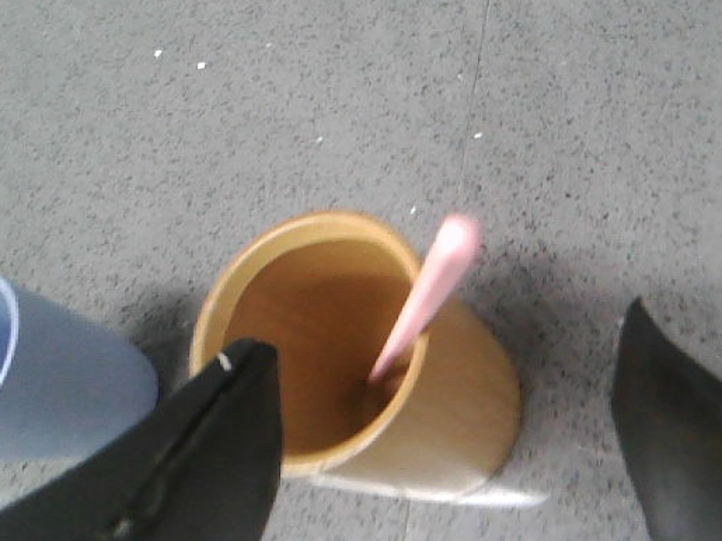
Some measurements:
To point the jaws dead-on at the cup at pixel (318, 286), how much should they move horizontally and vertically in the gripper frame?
4.6 cm to the left, then 5.5 cm down
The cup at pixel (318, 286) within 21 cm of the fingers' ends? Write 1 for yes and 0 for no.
1
